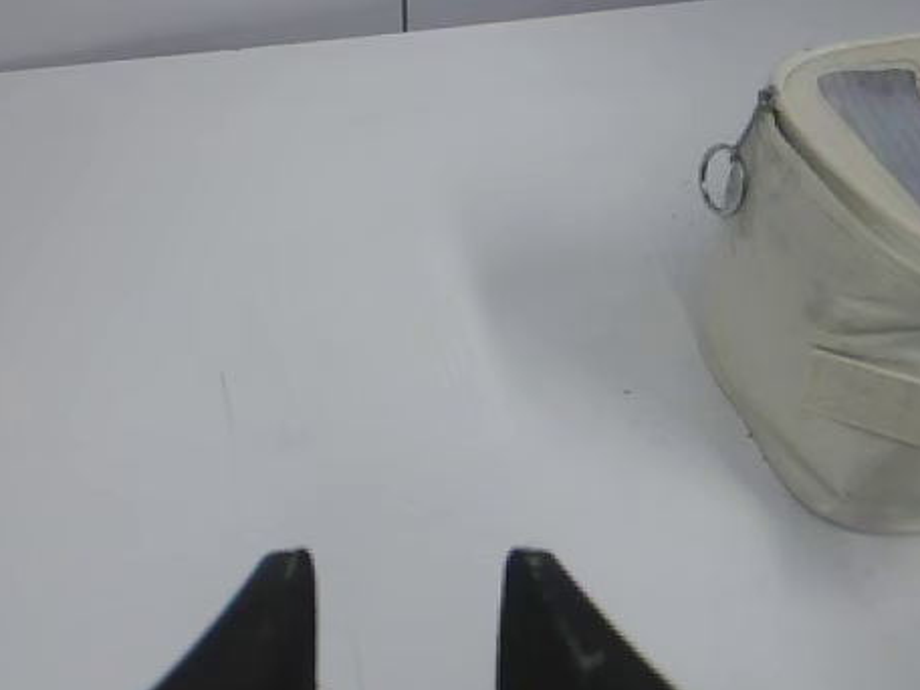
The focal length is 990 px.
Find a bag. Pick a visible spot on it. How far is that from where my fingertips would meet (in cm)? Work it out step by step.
Where the fingertips would meet: at (404, 647), depth ≈ 12.0 cm
Bag: at (866, 348), depth ≈ 34.3 cm
Forward = object depth − fingertip depth = 34.3 − 12.0 = 22.3 cm
Right of the fingertips ≈ 16.4 cm
Down from the fingertips ≈ -3.8 cm
Distance = √(forward² + right² + down²) = √(22.3² + 16.4² + (-3.8)²) = 27.9 cm
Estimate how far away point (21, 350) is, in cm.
50.4
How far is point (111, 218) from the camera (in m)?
0.58
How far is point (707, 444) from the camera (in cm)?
44.0
